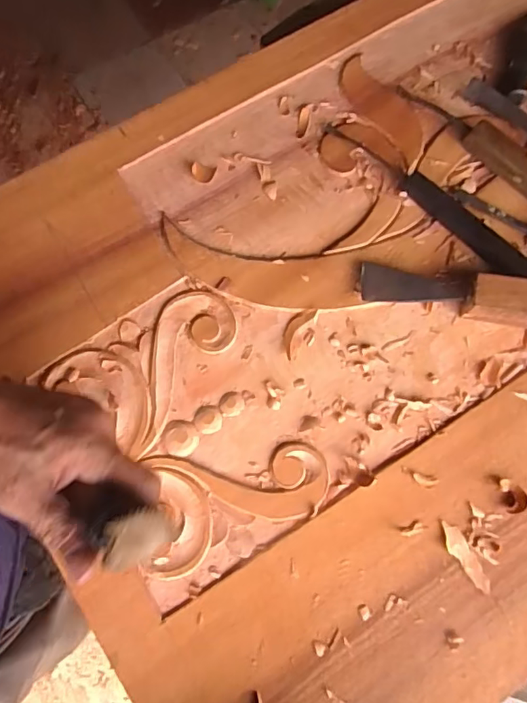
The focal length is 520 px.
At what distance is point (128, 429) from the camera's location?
1.400ft

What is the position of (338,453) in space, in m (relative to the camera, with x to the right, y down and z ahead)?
(0.061, 0.086, 0.437)

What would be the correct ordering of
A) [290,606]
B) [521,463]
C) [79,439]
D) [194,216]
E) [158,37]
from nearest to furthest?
[79,439]
[290,606]
[521,463]
[194,216]
[158,37]

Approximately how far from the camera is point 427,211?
49.9cm

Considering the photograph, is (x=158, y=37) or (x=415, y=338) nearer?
(x=415, y=338)

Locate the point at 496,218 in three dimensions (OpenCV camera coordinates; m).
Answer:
(0.214, -0.123, 0.500)

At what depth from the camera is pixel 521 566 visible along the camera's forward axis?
16.34 inches

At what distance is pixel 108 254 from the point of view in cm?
46.8

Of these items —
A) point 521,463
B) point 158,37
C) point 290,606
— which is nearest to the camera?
point 290,606

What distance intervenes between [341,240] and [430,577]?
29.6 centimetres

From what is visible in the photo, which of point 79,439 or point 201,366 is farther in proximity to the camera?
point 201,366

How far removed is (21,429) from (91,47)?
1.791 metres

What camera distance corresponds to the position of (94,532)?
0.289 m

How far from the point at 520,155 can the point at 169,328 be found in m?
0.357

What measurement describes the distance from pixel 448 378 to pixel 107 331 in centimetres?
29.9

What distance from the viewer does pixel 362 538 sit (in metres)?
0.415

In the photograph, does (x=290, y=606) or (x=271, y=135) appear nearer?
(x=290, y=606)

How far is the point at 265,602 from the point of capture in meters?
0.397

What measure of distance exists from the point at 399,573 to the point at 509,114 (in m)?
0.443

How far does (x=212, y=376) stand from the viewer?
0.449 meters

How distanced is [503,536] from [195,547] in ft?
0.803

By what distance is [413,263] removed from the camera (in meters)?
0.487

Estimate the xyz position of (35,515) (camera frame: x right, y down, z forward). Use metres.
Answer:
(-0.134, 0.096, 0.295)
